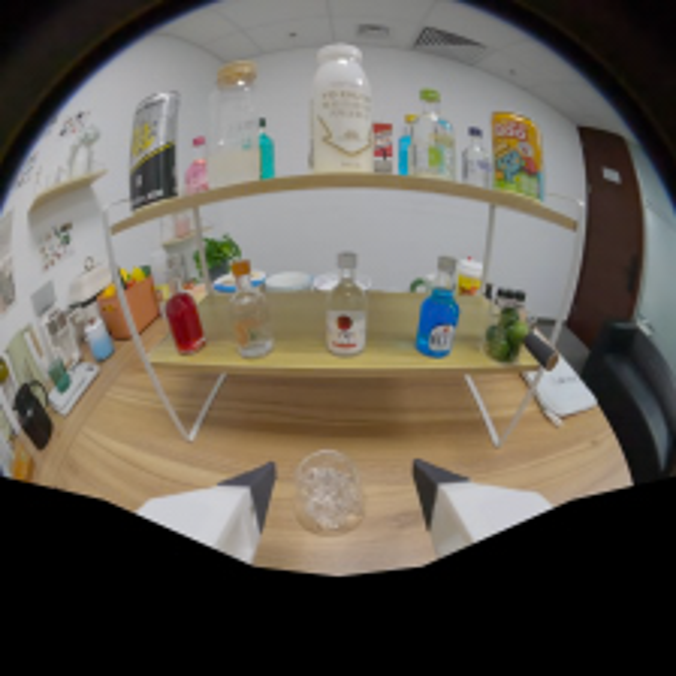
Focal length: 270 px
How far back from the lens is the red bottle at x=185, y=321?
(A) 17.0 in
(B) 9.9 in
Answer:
(B)
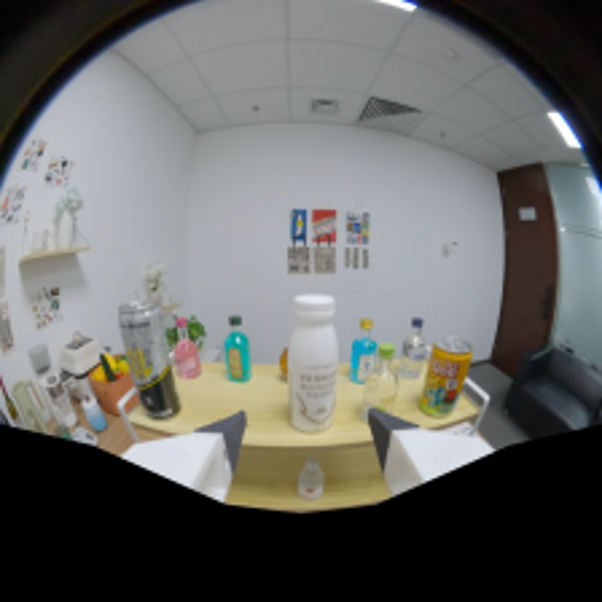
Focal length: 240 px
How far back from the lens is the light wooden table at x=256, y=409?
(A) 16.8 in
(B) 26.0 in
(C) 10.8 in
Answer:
(C)
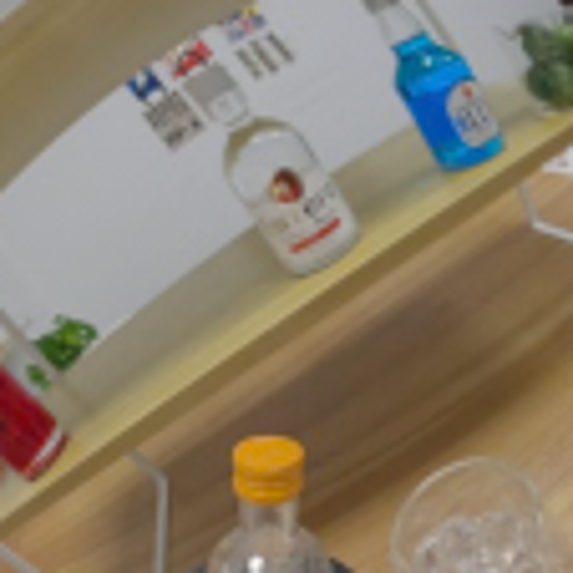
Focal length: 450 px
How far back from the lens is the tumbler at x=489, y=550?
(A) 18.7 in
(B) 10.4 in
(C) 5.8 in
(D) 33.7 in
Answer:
(C)
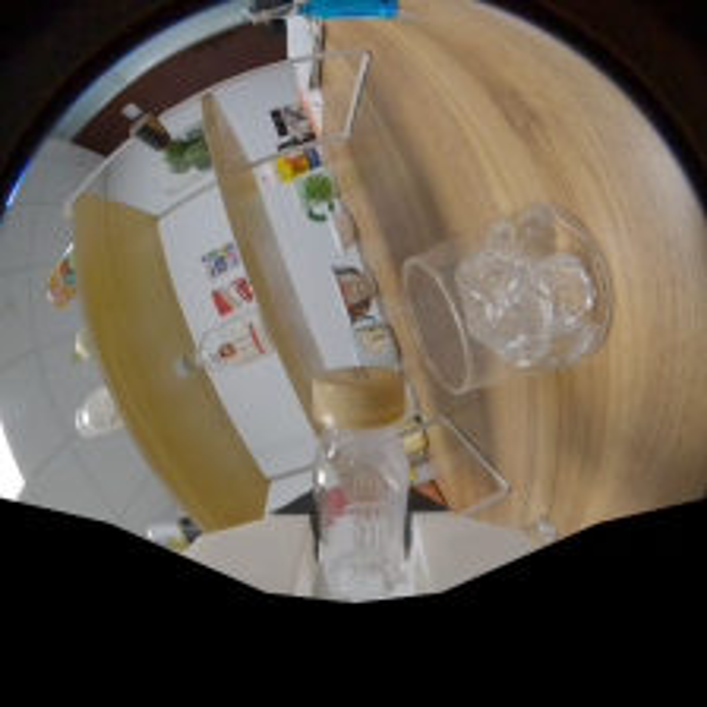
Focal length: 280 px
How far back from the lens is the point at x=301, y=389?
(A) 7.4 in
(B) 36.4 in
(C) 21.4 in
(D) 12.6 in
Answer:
(A)
